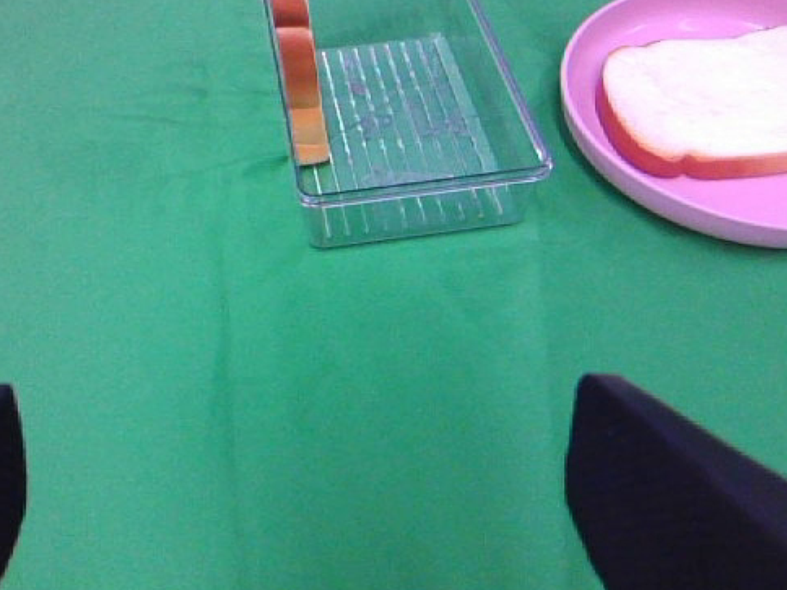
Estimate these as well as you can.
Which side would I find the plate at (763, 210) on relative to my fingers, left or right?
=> Right, I think.
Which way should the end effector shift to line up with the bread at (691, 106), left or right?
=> Pretty sure it's right.
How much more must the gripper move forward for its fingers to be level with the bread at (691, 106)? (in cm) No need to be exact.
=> The bread at (691, 106): 35 centimeters.
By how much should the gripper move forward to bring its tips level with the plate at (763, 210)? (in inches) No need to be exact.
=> Looks like 12 inches.
